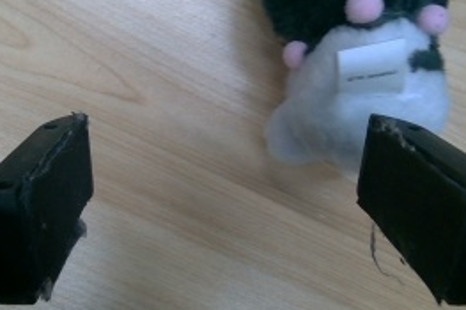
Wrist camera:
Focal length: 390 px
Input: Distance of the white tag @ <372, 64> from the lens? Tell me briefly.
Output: The distance from the camera to the white tag @ <372, 64> is 4.0 in.
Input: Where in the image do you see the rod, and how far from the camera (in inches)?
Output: No rod in view, so I can't say.
